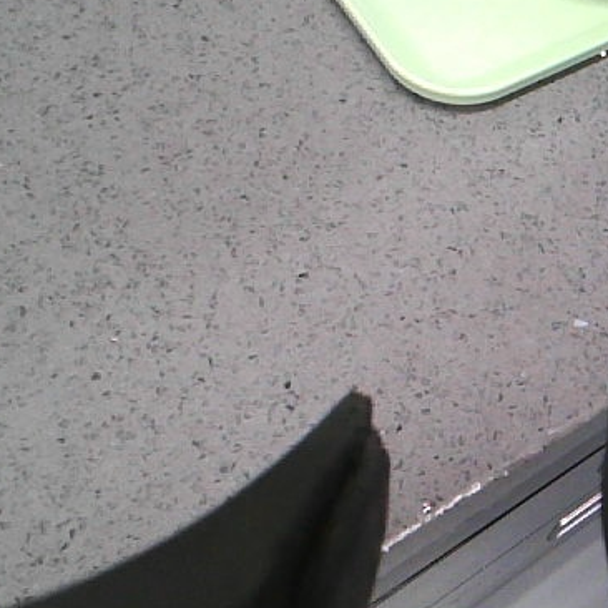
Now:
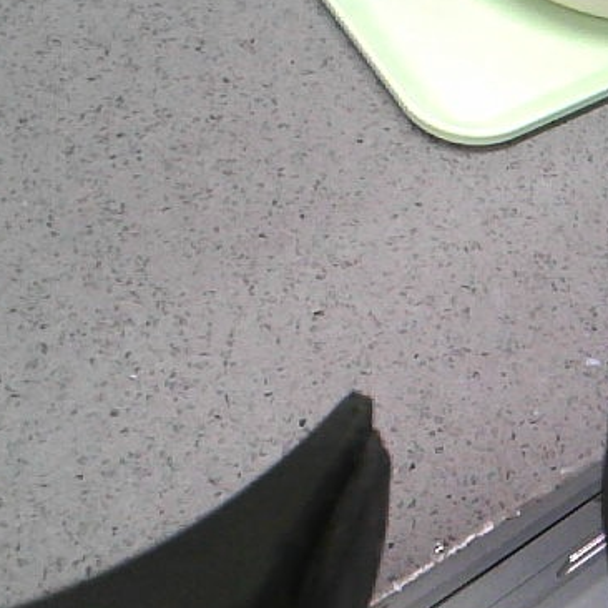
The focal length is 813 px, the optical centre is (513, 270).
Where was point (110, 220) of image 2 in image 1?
[88, 181]
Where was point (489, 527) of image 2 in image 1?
[476, 487]
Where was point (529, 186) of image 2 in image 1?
[515, 147]
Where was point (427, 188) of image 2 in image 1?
[413, 149]
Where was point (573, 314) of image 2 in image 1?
[561, 276]
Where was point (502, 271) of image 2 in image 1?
[489, 232]
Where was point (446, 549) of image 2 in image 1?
[433, 509]
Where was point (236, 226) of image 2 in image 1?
[217, 187]
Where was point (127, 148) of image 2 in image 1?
[104, 108]
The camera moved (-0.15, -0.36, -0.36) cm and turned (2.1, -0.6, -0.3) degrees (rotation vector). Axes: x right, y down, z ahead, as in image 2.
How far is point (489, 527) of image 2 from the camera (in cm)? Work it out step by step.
Same point in image 1: (476, 487)
Lens distortion: small
Without the rotation = (476, 487) rotated by (-2.1, 0.6, 0.3) degrees = (483, 519)
Disparity in y = 519 - 527 = -8 px, too small to triangulate
Depth by eye ≈ 26.5 cm
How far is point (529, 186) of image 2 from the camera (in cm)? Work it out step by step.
Same point in image 1: (515, 147)
Lens distortion: small
Without the rotation = (515, 147) rotated by (-2.1, 0.6, 0.3) degrees = (524, 177)
Disparity in y = 177 - 186 = -9 px, too small to triangulate
Depth by eye ≈ 33.9 cm
